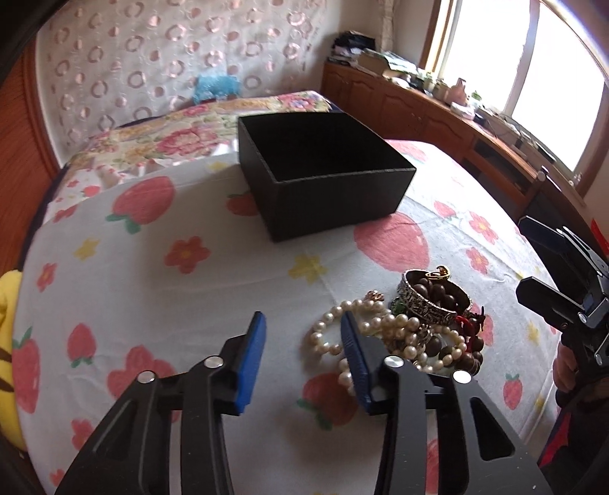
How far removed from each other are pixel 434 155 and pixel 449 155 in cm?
102.2

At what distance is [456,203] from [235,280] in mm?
286

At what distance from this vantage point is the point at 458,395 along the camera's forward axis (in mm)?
53

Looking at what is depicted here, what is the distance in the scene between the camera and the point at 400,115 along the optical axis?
4.096 feet

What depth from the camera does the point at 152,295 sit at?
140 millimetres

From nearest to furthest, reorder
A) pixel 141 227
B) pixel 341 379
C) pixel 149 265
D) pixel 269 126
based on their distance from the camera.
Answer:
pixel 341 379 < pixel 149 265 < pixel 141 227 < pixel 269 126

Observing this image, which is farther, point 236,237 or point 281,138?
point 281,138

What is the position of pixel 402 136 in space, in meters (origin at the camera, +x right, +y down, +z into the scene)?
(0.654, -0.815, 1.302)

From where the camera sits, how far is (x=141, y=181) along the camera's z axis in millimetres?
210

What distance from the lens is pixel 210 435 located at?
4.4 centimetres

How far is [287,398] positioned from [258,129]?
233mm

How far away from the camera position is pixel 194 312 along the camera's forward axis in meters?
0.14

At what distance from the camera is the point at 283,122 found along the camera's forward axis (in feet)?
0.70

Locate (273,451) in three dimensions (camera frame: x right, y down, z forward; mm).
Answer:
(-17, 106, 96)

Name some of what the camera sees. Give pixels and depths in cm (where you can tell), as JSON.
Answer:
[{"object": "pearl bracelet", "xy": [327, 317]}, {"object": "cluttered wooden cabinet", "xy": [436, 114], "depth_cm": 101.4}, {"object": "silver patterned bangle", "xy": [431, 305]}, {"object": "strawberry-print blanket", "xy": [228, 297], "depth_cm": 14.9}]

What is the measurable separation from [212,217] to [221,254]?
4.2 cm

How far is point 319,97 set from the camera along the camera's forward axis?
1.12 meters

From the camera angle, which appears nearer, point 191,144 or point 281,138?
point 281,138
